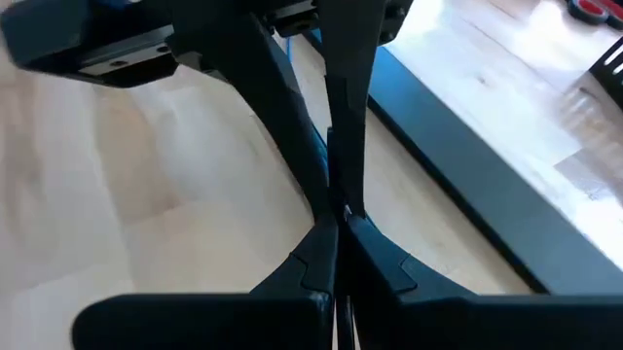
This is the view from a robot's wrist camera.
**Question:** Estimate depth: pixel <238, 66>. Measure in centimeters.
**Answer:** Roughly 9.9 centimeters.

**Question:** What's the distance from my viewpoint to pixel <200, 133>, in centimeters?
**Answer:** 19.4 centimeters or so.

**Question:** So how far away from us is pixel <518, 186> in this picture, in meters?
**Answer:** Maybe 0.203 meters.

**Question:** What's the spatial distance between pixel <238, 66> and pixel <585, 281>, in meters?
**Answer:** I'd say 0.208 meters.

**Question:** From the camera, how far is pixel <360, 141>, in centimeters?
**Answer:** Pixel <360, 141> sits about 10.6 centimeters away.

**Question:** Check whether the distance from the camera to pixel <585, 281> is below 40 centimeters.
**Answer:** Yes

